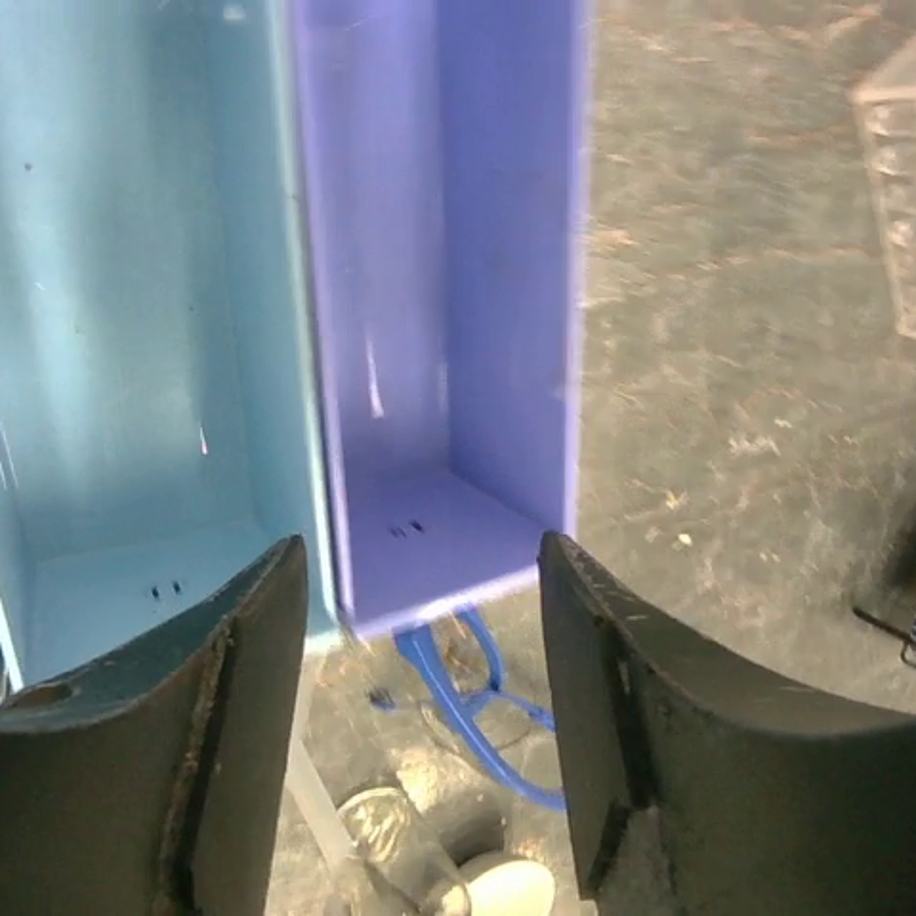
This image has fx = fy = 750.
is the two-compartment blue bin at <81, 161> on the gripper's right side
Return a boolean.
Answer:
false
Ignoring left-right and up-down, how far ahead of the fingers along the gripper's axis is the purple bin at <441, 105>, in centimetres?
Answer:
15.5
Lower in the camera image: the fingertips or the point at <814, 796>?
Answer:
the point at <814, 796>
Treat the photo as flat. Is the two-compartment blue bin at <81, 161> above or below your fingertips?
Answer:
above
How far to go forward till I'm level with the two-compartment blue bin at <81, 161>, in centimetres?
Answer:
10.5
